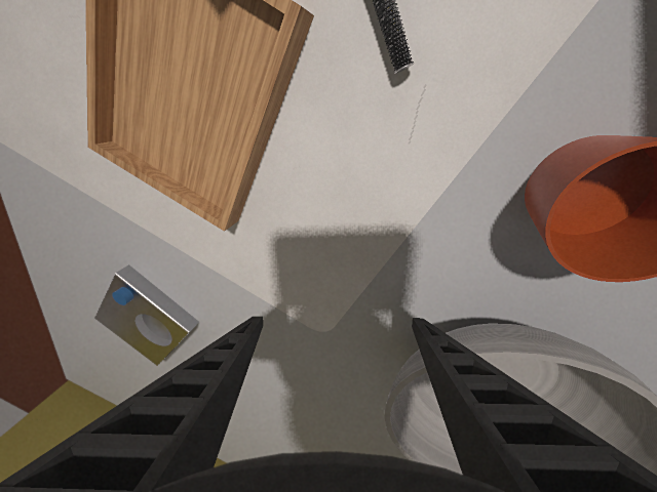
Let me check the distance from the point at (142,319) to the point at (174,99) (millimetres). 193 mm
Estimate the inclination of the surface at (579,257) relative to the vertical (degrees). 5°
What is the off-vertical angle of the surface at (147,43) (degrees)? 90°
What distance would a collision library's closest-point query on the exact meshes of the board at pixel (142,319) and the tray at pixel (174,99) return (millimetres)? 96 mm
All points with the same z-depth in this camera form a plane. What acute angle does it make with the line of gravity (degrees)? 57°
